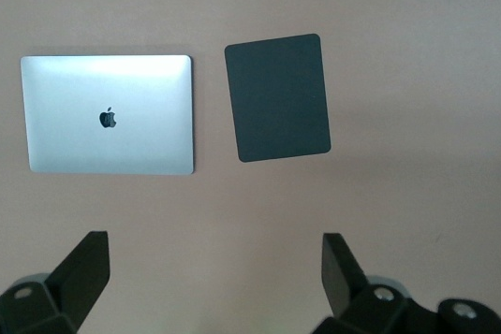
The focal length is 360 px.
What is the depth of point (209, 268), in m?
0.683
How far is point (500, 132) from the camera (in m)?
0.625
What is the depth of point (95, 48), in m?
0.637
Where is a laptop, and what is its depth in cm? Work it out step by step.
Location: (105, 114)
Edges: (25, 115), (192, 115)
Span in the image = 192 − 25 = 167 px
True span ≈ 30.5 cm
Depth = focal length × true span / span in the image = 360 × 30.5 / 167 = 65.7 cm
